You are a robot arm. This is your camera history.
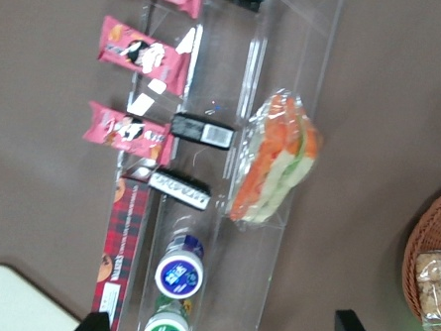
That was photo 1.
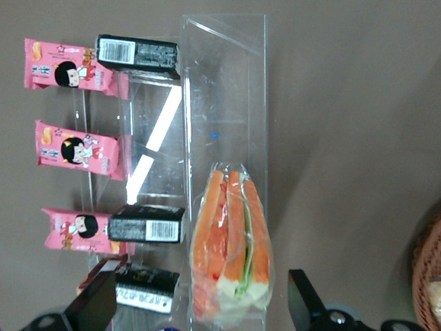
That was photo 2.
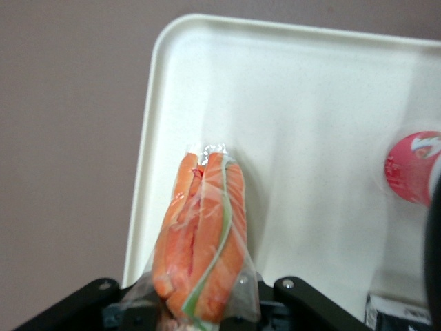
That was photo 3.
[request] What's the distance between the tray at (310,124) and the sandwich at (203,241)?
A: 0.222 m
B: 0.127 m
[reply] B
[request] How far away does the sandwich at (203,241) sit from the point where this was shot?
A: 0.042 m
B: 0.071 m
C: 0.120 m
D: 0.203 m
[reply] C
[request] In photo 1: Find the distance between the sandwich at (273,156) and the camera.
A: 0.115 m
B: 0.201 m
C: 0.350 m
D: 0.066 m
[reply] C
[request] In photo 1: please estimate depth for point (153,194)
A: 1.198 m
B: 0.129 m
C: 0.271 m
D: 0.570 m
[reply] D
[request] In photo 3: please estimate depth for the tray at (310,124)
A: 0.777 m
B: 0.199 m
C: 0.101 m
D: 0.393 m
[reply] B
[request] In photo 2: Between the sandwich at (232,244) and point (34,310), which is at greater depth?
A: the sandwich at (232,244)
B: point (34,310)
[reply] B
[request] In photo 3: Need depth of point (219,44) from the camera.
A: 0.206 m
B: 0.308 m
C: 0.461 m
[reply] A
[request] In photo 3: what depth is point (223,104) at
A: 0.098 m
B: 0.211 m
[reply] B
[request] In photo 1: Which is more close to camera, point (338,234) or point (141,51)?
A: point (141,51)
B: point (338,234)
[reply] A
